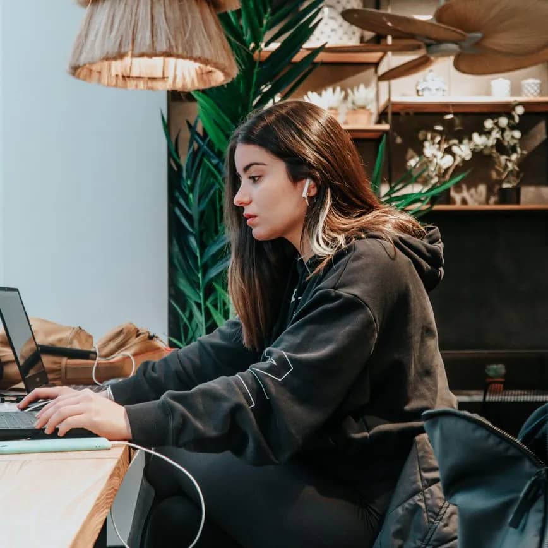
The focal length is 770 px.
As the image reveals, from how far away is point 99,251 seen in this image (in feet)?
11.3

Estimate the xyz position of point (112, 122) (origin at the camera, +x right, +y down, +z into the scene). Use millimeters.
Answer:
(-716, -672, 3432)

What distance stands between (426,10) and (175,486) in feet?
13.1

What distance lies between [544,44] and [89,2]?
211 cm

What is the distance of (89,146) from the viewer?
3.43 meters

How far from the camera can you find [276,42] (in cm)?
413

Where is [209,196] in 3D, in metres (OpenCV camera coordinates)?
(-0.25, -0.30, 3.03)

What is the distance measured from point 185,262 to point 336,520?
2.02 meters

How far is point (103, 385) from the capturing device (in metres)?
1.98

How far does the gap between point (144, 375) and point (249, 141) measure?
1.81ft

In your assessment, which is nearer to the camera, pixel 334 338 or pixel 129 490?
pixel 334 338

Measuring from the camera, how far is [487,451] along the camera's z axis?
0.73m

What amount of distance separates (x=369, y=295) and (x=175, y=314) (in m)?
2.33

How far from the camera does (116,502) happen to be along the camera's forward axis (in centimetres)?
272

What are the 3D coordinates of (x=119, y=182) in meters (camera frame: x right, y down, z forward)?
(-0.69, -0.41, 3.45)

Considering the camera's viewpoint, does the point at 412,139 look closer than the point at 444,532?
No

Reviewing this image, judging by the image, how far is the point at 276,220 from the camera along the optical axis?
62.4 inches

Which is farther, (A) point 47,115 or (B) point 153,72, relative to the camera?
(A) point 47,115

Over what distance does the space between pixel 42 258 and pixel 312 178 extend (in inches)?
85.2

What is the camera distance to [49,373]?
2.16 m

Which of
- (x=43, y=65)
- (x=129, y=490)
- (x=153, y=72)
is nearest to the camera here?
(x=153, y=72)

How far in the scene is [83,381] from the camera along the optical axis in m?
2.17

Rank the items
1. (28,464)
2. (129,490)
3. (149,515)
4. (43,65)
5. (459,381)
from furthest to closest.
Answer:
(459,381), (43,65), (129,490), (149,515), (28,464)
